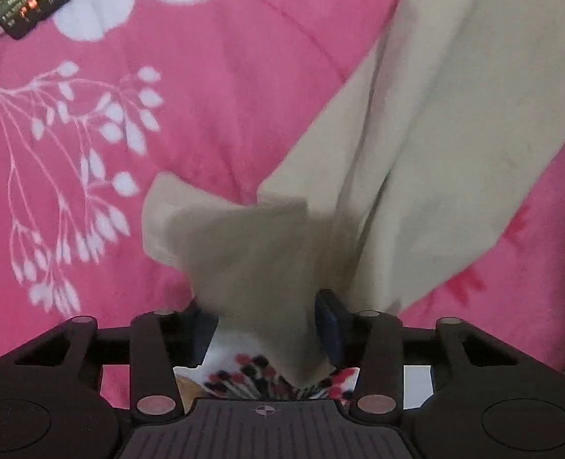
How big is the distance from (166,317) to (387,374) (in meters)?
0.065

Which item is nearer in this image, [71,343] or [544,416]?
[544,416]

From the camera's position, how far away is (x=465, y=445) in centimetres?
4.8

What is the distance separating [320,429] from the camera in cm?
5.6

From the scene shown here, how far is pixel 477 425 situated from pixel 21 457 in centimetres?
7.5

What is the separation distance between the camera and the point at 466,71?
0.155 metres

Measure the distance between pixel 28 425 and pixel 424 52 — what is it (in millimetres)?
190

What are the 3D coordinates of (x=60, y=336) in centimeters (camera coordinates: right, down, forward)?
(-5.7, 2.9, 8.1)

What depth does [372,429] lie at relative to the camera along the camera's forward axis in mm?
55

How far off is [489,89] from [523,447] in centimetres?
16.8

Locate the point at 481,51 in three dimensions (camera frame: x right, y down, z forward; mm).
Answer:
(103, -89, 153)

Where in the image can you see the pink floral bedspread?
(17, 161)

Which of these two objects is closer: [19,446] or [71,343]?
[19,446]

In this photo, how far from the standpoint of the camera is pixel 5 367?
6.0 centimetres

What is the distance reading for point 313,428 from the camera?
56 millimetres

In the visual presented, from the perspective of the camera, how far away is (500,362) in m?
0.075

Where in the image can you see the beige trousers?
[439, 116]

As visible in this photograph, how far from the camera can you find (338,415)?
0.060 metres
